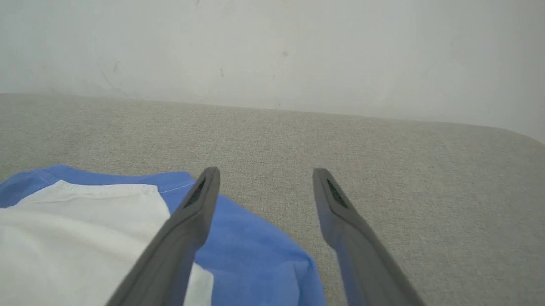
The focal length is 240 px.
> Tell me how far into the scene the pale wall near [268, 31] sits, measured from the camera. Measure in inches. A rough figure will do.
Around 17 in.
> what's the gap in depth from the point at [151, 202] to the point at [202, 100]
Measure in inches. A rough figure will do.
Around 13 in.
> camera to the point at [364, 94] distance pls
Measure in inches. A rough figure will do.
Around 19 in.
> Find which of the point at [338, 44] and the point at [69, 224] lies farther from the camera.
The point at [338, 44].
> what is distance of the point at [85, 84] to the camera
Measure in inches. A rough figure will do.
Around 21 in.
